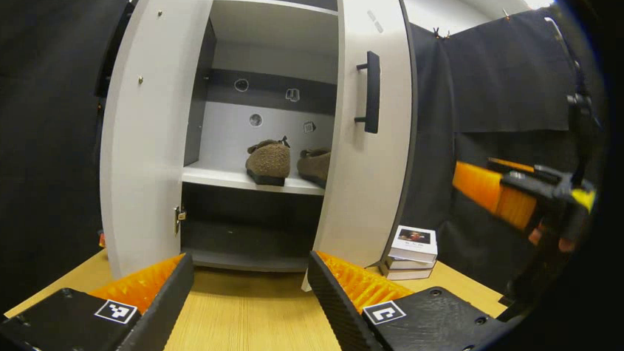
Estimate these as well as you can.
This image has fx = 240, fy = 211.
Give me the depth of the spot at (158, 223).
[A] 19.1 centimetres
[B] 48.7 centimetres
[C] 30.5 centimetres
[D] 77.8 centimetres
C
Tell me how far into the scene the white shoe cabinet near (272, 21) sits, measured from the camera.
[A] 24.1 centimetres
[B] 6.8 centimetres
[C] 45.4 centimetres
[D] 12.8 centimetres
C
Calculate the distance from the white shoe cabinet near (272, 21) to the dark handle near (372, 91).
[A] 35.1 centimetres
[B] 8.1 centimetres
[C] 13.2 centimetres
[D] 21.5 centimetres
A
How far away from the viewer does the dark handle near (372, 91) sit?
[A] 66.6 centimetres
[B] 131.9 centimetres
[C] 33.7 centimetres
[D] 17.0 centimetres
C
